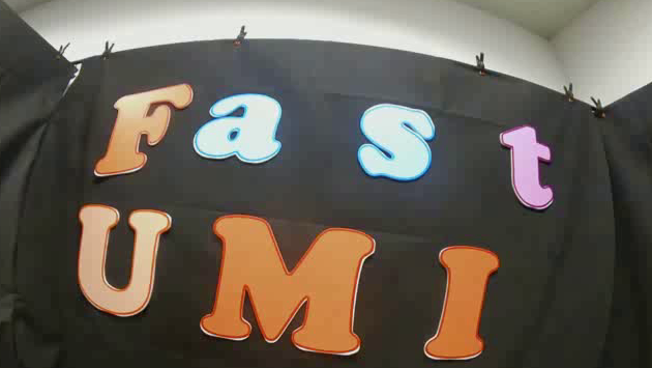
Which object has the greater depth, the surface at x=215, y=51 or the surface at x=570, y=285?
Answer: the surface at x=215, y=51
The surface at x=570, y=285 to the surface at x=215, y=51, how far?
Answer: approx. 122.0 cm
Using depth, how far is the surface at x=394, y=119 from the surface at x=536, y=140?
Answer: approx. 40.5 cm
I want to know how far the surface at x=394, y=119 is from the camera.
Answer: approx. 80.6 cm
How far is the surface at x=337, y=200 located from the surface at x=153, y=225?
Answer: approx. 43.4 cm
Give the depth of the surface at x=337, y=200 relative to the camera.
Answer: approx. 73.2 cm
